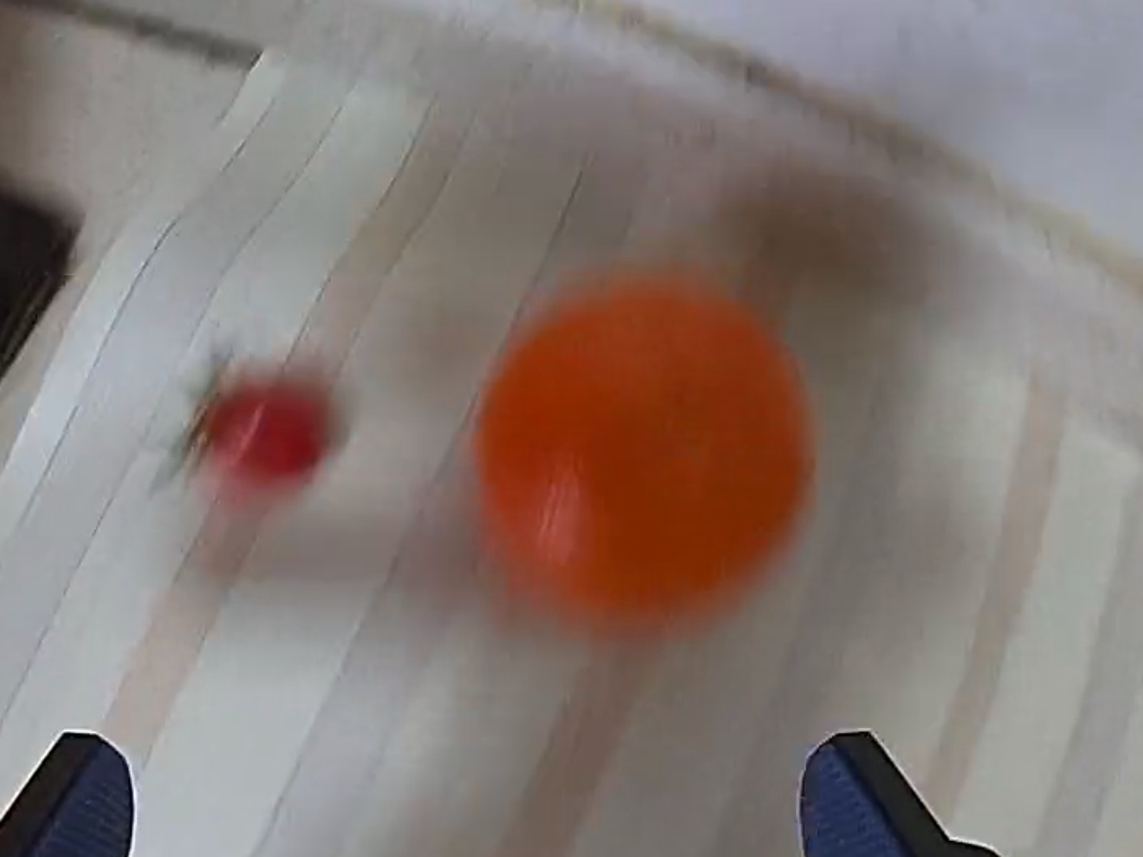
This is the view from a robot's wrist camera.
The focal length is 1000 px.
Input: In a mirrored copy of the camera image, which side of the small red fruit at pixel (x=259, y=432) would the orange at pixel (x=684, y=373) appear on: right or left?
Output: left
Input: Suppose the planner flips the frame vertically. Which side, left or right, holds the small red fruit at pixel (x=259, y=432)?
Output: left
